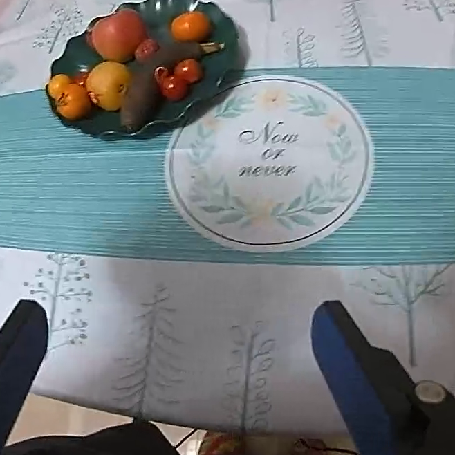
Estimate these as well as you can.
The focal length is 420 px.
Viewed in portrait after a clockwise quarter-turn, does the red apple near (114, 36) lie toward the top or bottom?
top

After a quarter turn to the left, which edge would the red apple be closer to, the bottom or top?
bottom

